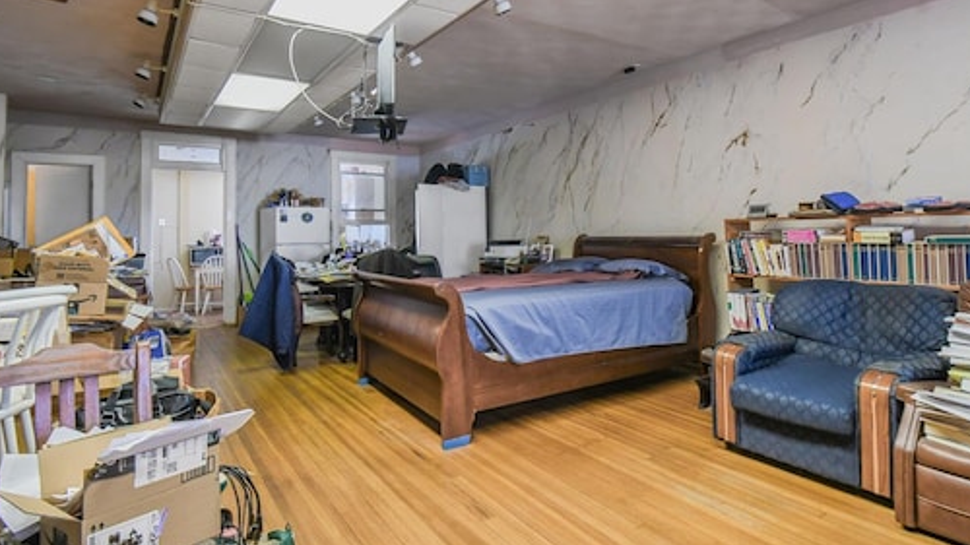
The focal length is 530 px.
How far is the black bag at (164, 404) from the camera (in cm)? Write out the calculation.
Edges: (101, 406), (214, 395)
Actual size ≈ 40.3 cm
Size in pixels = sqrt((214 - 101)^2 + (406 - 395)^2) = 114 px
Distance from the camera = focal length * actual size / size in pixels = 530 * 40.3 / 114 = 187.4 cm
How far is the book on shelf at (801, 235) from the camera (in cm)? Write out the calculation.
Edges: (782, 236), (820, 236)
Actual size ≈ 23.8 cm
Size in pixels = 820 - 782 = 38 px
Distance from the camera = focal length * actual size / size in pixels = 530 * 23.8 / 38 = 331.9 cm
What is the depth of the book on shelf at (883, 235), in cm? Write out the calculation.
Edges: (852, 235), (914, 235)
Actual size ≈ 35.6 cm
Size in pixels = 914 - 852 = 62 px
Distance from the camera = focal length * actual size / size in pixels = 530 * 35.6 / 62 = 304.3 cm
